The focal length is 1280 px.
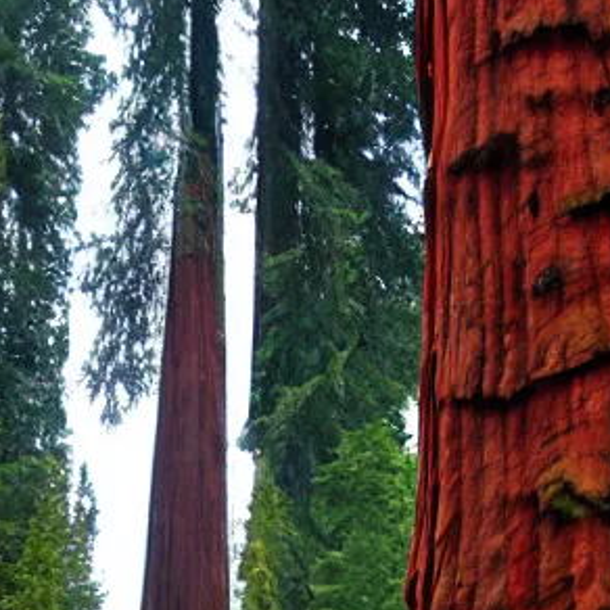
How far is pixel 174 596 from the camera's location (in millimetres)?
10401

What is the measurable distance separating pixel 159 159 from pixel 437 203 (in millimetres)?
10171

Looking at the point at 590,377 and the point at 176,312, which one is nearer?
the point at 590,377

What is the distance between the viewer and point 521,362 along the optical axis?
249 cm

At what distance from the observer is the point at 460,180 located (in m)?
2.76

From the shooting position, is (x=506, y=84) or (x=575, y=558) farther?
(x=506, y=84)

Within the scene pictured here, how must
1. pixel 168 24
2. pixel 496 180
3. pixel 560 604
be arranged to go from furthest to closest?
pixel 168 24 → pixel 496 180 → pixel 560 604

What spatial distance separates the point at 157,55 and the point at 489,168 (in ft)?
33.3

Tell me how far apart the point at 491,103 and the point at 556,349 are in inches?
23.4

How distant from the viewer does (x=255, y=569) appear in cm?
795

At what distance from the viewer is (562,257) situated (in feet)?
8.24

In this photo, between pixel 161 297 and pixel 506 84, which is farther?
pixel 161 297

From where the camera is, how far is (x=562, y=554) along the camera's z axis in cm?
230

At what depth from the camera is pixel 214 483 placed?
36.5 feet

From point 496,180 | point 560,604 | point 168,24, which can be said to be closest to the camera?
point 560,604

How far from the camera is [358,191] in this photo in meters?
12.6

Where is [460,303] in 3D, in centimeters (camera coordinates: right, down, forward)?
(31, 0, 265)

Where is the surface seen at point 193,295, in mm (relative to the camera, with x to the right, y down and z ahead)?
(-1035, -90, 11790)

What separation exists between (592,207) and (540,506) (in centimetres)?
59

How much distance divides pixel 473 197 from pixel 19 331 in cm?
1121

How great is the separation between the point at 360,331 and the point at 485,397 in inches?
353

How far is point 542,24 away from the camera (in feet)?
8.89

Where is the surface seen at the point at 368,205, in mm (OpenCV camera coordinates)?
(632, -1005, 12989)
